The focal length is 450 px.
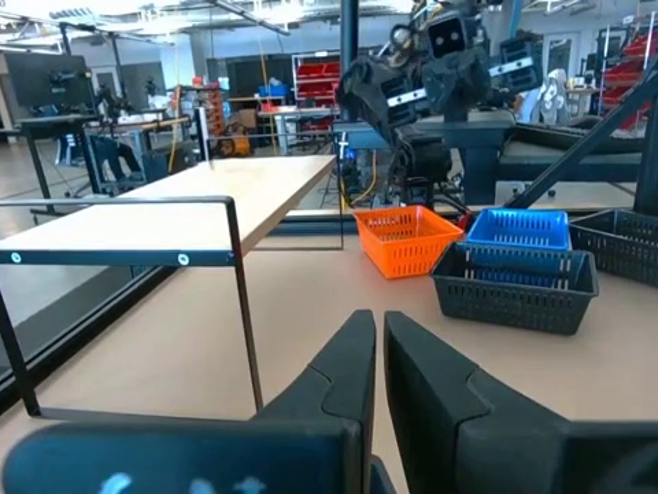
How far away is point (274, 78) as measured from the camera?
3.406 m

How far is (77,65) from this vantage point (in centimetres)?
311.2

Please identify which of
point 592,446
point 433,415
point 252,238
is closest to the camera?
point 592,446

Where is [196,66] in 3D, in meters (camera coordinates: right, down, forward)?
(-1.031, -1.405, 3.479)

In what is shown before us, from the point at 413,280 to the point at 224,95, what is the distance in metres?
3.170

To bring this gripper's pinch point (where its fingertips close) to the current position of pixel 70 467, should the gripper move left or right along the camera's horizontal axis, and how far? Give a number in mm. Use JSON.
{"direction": "left", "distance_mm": 33}

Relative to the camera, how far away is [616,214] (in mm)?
642

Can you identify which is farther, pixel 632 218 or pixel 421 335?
pixel 632 218

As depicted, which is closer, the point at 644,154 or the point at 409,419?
the point at 409,419

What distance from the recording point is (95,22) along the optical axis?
3.339 m

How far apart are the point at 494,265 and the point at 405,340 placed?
0.530 meters

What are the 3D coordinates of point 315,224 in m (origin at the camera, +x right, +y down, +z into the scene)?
(-0.024, -0.042, 0.823)

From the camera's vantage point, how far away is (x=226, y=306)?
21.72 inches

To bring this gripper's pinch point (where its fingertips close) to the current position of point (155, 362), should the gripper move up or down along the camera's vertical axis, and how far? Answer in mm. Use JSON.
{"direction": "down", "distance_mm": 98}

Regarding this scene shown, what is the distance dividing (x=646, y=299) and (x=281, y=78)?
3.281m

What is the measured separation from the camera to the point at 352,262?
659 millimetres

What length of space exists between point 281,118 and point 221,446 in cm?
341.4

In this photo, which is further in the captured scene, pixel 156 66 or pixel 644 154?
pixel 156 66

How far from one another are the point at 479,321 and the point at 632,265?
231 mm

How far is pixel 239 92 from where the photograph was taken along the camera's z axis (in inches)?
134.98

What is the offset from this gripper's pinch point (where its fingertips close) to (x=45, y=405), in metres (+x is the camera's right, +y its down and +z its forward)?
(-0.269, 0.124, 0.294)

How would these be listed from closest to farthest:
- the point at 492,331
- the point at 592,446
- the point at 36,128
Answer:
the point at 592,446 → the point at 492,331 → the point at 36,128

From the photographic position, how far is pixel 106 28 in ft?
10.954

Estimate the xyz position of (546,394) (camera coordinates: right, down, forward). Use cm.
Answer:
(18.9, 12.8, 37.9)

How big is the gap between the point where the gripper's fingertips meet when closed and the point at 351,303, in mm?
448

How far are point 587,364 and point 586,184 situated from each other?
0.496 meters

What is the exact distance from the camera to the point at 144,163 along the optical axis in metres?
3.124
